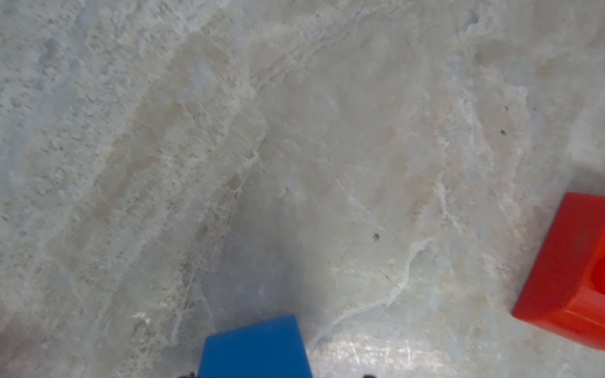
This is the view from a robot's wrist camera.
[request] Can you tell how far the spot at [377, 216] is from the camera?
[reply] Around 12.2 cm.
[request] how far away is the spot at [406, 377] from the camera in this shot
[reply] Around 13.0 cm.
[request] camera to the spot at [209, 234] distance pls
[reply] Around 11.4 cm.
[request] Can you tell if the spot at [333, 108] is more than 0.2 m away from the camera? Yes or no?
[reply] No.
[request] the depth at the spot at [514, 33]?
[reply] Around 12.4 cm.
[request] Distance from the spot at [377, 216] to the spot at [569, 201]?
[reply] Around 7.0 cm.
